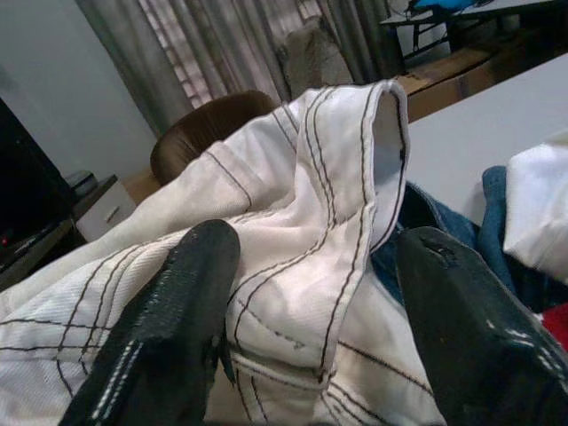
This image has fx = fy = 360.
Using depth, how far is point (252, 293) from point (252, 150)? Round it.
=> 7 cm
The cream stitched jacket at (302, 266) — depth? Round it.
=> 10 cm
Please report the distance between the lens and point (252, 150). Round it.
=> 15 cm
Tell me whether point (490, 291) is closer to the camera than point (27, 384).
=> Yes
Work out how far point (230, 303) is from the cream stitched jacket at (302, 266). Round it.
=> 2 cm
Say the depth of point (252, 293). Round it.
=> 9 cm
What depth does the camera see point (67, 331) at? Round it.
=> 10 cm
Please report the distance between the lens and point (446, 295). Round it.
=> 7 cm
